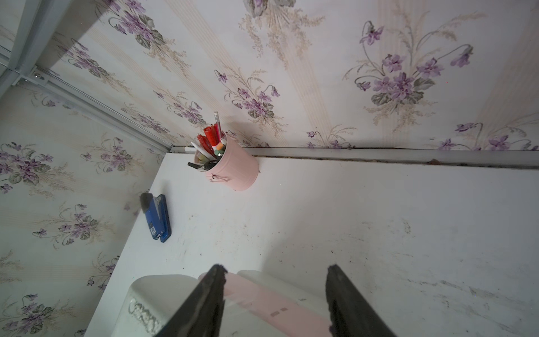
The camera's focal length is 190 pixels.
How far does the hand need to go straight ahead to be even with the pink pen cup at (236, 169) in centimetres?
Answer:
approx. 29.4 cm
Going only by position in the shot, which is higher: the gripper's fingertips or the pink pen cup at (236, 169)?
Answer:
the pink pen cup at (236, 169)
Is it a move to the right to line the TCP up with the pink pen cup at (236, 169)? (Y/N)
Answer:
N
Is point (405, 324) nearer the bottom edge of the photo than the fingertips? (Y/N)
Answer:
Y
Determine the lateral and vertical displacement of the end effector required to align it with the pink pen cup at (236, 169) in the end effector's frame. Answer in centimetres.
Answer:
left by 7.6 cm, then down by 9.5 cm
